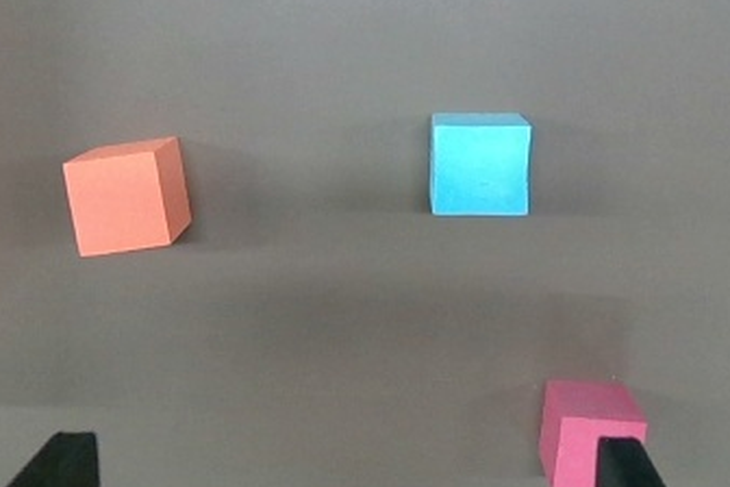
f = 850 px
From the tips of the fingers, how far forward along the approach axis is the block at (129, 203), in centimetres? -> 37.0 cm
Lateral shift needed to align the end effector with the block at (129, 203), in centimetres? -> 16.5 cm to the left
